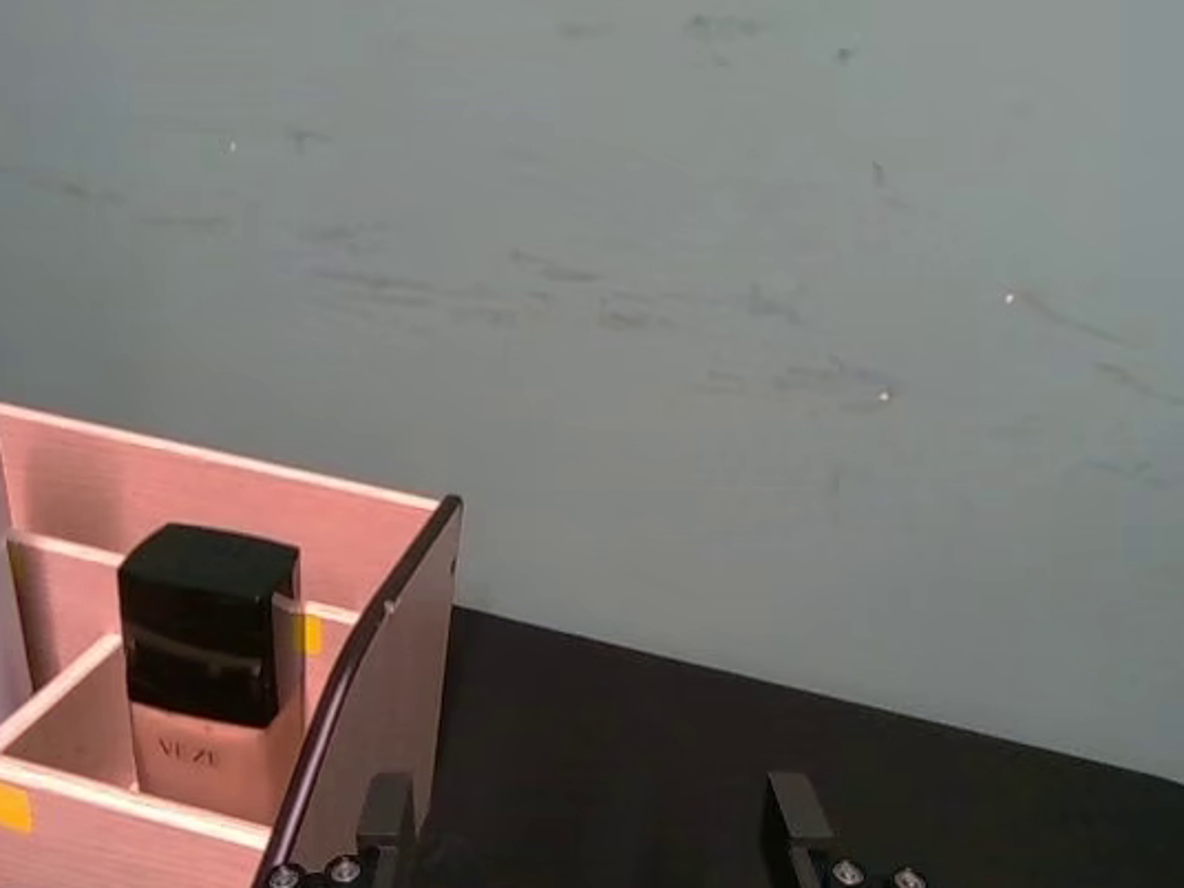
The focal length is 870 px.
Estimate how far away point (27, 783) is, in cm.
19.6
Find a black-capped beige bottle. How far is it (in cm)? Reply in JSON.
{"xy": [213, 637], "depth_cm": 20.8}
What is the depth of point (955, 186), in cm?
34.8
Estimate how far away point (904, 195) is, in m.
0.353
